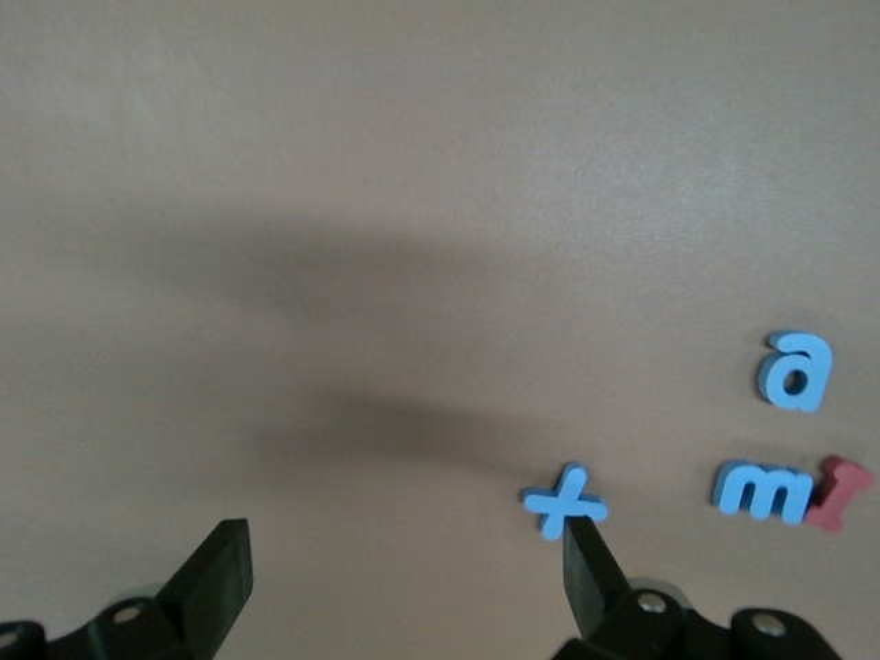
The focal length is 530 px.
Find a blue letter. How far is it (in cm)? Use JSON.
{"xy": [802, 360], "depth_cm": 21.8}
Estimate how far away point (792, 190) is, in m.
0.21
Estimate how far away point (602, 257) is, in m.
0.22
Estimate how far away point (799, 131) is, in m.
0.20
